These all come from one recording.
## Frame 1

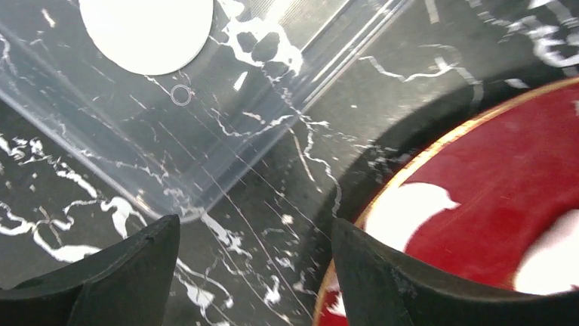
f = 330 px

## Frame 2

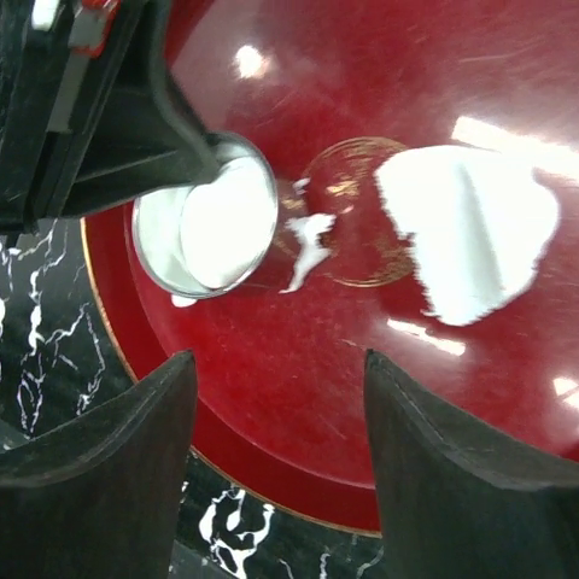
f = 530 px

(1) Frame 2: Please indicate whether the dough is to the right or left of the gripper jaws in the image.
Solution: right
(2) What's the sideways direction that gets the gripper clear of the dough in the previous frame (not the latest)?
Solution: right
